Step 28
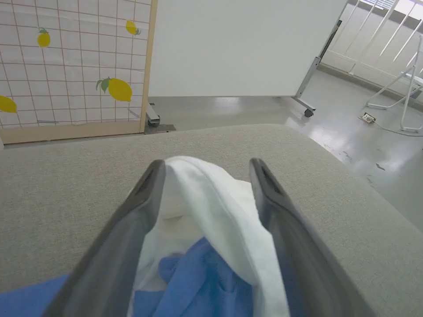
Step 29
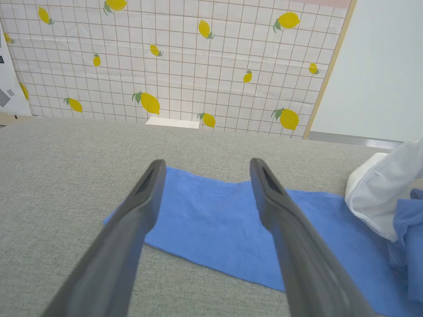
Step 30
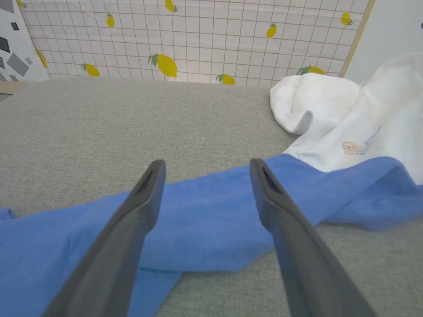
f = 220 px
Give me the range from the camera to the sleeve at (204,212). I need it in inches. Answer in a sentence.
It's about 6.6 in away.
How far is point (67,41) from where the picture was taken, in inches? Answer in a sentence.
I'd say 32.2 in.
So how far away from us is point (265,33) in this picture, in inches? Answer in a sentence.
It's roughly 29.5 in from the lens.
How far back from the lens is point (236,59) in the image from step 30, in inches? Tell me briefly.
32.3 in or so.
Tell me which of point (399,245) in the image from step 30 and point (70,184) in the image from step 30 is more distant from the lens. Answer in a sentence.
The more distant is point (70,184) in the image from step 30.
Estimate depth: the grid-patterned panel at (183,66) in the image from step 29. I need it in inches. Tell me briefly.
Approximately 31.8 in.
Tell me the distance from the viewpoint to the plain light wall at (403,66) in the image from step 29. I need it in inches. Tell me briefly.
Roughly 37.2 in.
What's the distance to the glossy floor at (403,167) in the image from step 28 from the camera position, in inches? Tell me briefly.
Close to 53.5 in.
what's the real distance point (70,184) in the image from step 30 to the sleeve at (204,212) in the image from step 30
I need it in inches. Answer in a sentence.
My estimate is 5.2 in.
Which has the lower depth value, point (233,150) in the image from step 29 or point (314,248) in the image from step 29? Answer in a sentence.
Point (314,248) in the image from step 29 is closer to the camera.
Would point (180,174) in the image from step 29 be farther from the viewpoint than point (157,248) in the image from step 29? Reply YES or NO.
YES
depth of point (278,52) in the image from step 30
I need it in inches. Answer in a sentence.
It's 31.1 in away.
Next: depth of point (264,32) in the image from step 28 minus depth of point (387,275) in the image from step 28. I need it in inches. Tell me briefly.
31.8 in more distance.
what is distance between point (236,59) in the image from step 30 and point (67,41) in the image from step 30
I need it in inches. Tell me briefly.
Best guess: 27.2 in.
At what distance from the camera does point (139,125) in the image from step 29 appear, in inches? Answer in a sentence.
It's 16.3 in away.
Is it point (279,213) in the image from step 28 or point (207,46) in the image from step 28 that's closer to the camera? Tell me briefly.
Closer: point (279,213) in the image from step 28
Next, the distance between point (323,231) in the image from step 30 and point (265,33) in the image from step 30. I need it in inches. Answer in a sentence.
It comes to 30.3 in.
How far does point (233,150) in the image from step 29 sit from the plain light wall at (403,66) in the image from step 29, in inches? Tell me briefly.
Best guess: 42.4 in.
